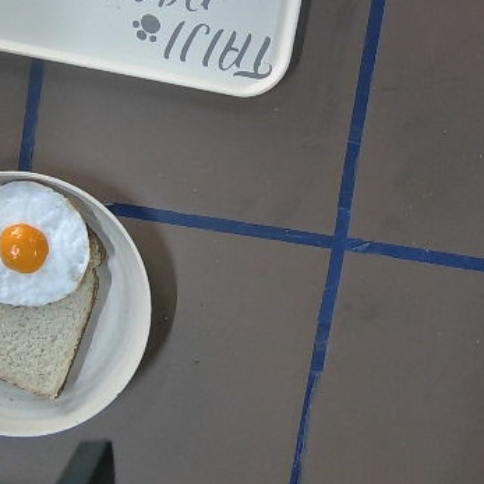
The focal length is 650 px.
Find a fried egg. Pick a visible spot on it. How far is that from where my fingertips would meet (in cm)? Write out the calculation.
Where the fingertips would meet: pixel (307, 451), depth ~ 16.0 cm
Fried egg: pixel (25, 235), depth ~ 46.4 cm
Forward = object depth - fingertip depth = 46.4 - 16.0 = 30.4 cm
Right of the fingertips ~ -17.9 cm
Down from the fingertips ~ -4.5 cm
Distance = sqrt(forward**2 + right**2 + down**2) = sqrt(30.4**2 + (-17.9)**2 + (-4.5)**2) = 35.6 cm
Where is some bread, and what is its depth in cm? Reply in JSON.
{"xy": [25, 346], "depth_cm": 48.6}
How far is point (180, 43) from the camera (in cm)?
48.0
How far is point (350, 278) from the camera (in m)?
0.497
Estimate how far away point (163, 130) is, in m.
0.488
